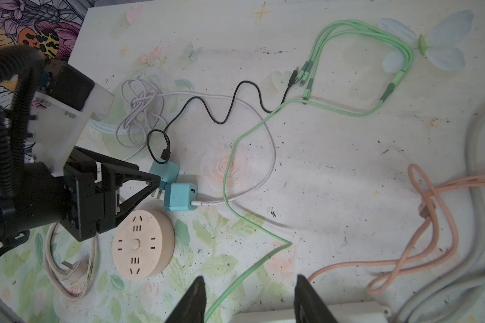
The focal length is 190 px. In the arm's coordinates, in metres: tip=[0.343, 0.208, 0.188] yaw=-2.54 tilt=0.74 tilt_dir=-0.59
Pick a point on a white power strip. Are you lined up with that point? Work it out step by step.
White power strip: at (364, 316)
Where the gripper would land if it went straight down: (289, 244)
Gap right in the image ~ 0.077 m
Gap up in the image ~ -0.063 m
Image right, in the arm's axes = (cos(yaw), sin(yaw)) = (cos(-2.54), sin(-2.54)) = (-0.824, -0.566)
Image up, in the arm's axes = (-sin(yaw), cos(yaw)) = (0.566, -0.824)
Move = gap right * image right + gap up * image up = 0.077 * (-0.824, -0.566) + (-0.063) * (0.566, -0.824) = (-0.099, 0.008) m
Goal = tip + move = (0.343, 0.208) + (-0.099, 0.008) = (0.244, 0.216) m
Length of the move = sqrt((-0.099)**2 + 0.008**2) = 0.099 m
Lined up (within 0.02 m)? 0.099 >= 0.02, so no
